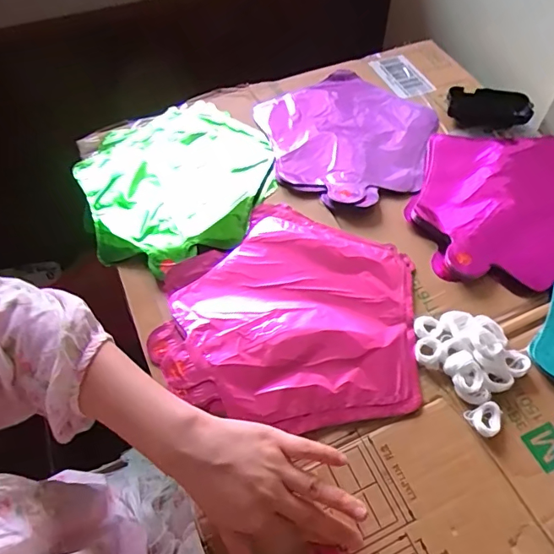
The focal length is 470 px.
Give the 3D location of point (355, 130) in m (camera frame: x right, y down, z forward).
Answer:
(0.109, -0.202, 0.652)

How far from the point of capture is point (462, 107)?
26.33 inches

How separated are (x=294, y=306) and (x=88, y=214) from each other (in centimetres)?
29.2

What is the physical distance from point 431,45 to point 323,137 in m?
0.30

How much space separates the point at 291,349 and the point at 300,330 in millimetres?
23

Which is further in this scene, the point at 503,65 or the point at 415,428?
the point at 503,65

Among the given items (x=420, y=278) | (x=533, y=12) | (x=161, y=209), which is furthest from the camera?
(x=533, y=12)

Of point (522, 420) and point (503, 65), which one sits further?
point (503, 65)

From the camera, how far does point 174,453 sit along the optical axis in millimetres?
355

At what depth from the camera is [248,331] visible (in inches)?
18.57

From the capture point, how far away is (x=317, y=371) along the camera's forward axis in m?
0.45

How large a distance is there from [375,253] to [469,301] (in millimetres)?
109

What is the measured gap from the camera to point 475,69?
1.25 m

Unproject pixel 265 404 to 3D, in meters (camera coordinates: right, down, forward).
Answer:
(-0.010, 0.117, 0.431)

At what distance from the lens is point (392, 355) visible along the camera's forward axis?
0.45m

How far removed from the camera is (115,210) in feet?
1.96

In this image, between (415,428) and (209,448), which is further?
(415,428)

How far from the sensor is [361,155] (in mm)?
613

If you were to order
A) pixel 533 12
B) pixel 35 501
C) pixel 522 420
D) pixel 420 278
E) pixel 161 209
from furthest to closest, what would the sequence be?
pixel 533 12 > pixel 161 209 > pixel 420 278 > pixel 522 420 > pixel 35 501

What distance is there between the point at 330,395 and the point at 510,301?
22.1 cm

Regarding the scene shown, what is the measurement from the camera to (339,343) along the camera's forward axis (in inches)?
18.20

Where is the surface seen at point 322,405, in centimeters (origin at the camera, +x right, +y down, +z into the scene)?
(4.1, 11.7, 43.1)

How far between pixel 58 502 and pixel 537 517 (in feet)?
1.27
